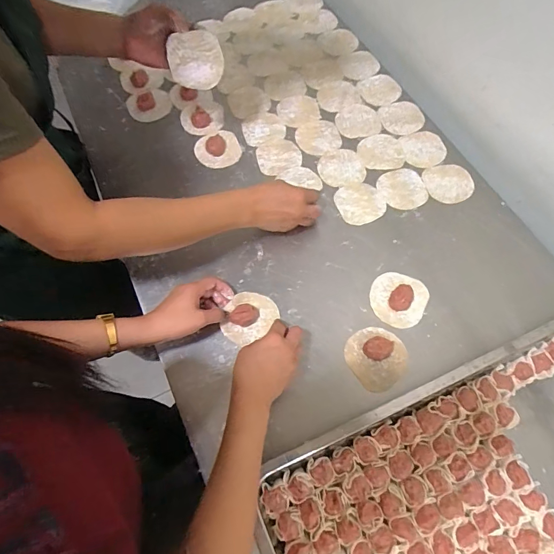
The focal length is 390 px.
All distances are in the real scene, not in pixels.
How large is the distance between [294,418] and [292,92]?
602mm

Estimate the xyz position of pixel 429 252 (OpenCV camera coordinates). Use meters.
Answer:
(0.240, -0.039, 0.607)

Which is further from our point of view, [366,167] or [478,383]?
[366,167]

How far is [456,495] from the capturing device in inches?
17.45

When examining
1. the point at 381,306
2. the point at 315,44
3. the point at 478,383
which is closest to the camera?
the point at 478,383

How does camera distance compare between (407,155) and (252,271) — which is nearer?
(252,271)

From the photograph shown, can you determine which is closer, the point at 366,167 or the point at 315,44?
the point at 366,167

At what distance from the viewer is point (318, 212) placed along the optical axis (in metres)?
0.62

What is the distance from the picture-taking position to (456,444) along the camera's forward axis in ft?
1.52

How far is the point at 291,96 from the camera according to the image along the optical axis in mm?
754

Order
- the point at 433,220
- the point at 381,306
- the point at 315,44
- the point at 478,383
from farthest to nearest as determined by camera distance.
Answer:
the point at 315,44 > the point at 433,220 > the point at 381,306 > the point at 478,383

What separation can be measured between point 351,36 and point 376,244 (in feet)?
1.59

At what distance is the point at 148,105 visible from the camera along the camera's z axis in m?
0.76

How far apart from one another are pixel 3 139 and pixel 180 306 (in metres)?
0.26

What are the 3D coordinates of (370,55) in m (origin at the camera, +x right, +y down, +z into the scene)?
(0.187, -0.444, 0.774)

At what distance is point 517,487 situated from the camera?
0.45 m

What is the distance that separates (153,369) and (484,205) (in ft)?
3.76

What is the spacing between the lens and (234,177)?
0.68 m

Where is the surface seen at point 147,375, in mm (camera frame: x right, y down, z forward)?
(-435, 329, 1297)

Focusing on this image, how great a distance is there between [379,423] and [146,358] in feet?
3.29

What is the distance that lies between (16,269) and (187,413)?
34.0 centimetres

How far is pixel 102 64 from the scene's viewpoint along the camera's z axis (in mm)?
823

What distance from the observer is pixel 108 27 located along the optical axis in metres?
0.56
